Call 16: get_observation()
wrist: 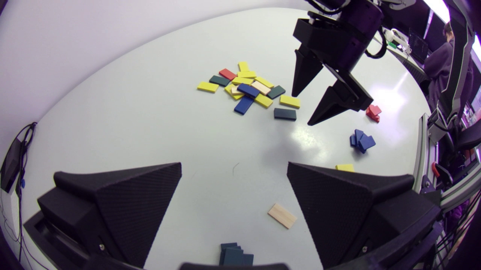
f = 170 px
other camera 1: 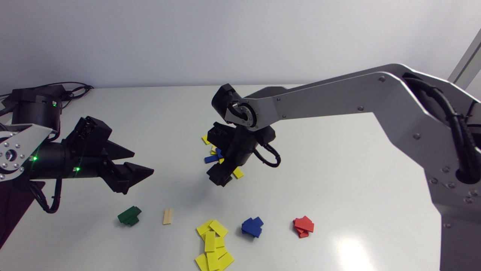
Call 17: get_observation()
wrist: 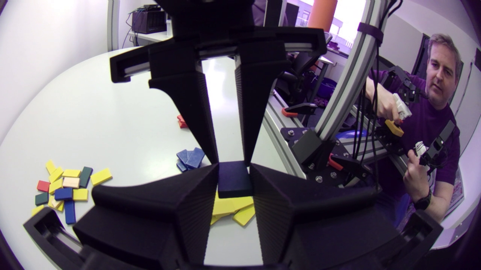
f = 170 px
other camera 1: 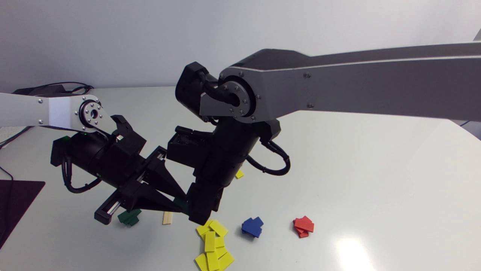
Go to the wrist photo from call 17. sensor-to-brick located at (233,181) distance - 104 millimeters
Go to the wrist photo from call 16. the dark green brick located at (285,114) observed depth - 308 millimeters
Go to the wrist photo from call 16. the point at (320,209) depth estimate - 69 millimeters
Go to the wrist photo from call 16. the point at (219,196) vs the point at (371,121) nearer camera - the point at (219,196)
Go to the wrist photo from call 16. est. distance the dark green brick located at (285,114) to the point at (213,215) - 212 millimeters
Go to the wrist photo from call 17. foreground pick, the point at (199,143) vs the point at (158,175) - the point at (199,143)
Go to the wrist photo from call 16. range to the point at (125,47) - 497 millimeters
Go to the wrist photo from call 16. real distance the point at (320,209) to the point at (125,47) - 697 millimeters
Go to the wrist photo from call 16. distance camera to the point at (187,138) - 286 millimeters
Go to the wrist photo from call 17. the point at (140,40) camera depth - 1213 millimeters
